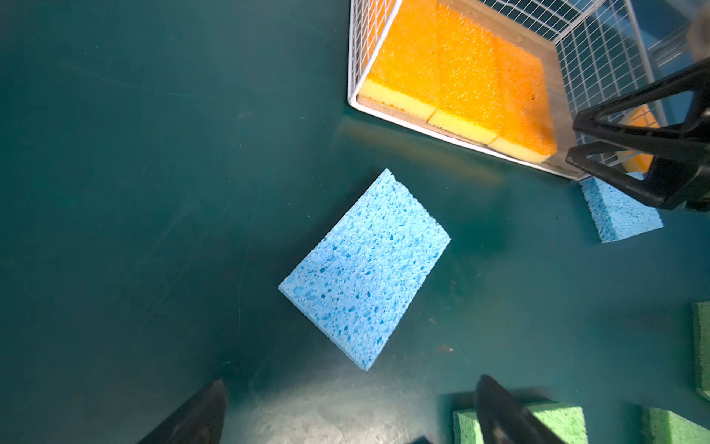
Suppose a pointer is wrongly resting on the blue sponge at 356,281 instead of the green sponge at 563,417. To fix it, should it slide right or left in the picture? Right.
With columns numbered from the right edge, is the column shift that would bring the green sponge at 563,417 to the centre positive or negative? Positive.
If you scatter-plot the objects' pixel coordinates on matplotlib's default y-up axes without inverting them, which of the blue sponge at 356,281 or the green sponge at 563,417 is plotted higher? The green sponge.
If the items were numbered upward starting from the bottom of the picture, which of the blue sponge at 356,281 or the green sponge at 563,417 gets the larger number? The blue sponge.
